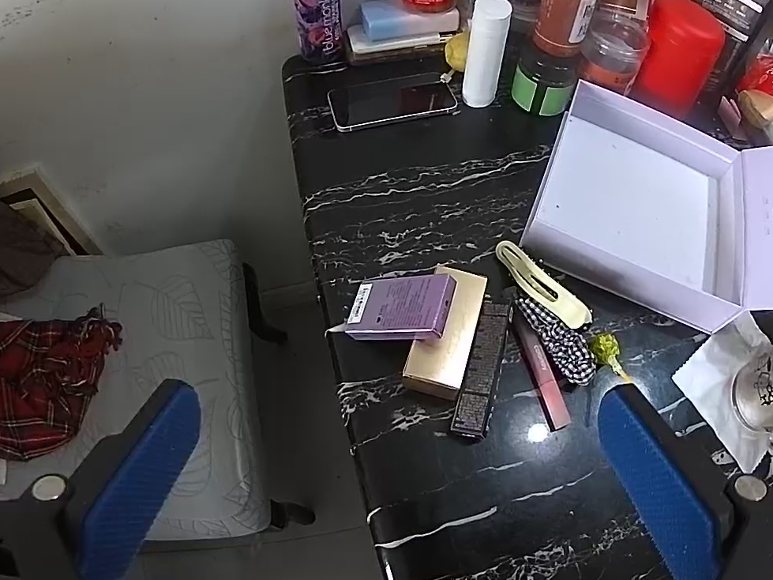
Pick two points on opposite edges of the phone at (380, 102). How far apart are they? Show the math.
Physical span ≈ 14.6 cm
Opposite edges: (331, 111), (452, 90)
Apparent span = √((452 - 331)² + (111 - 90)²) = 123 px
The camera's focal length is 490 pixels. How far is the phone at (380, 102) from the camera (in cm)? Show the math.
Depth = focal length · physical span / apparent span = 490 · 14.6 / 123 = 58.2 cm
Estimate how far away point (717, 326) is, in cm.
38.7
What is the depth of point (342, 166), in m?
0.501
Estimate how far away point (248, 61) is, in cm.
60.6
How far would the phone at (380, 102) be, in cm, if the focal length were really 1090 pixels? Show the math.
Depth = focal length · physical span / apparent span = 1090 · 14.6 / 123 = 129.4 cm
